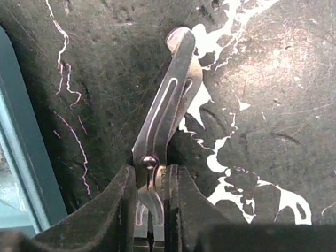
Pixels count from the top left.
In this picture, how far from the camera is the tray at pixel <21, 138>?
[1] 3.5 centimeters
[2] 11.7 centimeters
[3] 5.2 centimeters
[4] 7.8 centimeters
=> [2] 11.7 centimeters
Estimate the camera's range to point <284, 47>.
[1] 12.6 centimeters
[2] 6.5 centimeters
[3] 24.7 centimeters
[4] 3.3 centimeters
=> [1] 12.6 centimeters
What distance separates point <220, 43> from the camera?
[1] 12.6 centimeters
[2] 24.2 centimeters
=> [1] 12.6 centimeters
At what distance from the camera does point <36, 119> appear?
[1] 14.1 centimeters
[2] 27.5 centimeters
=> [1] 14.1 centimeters
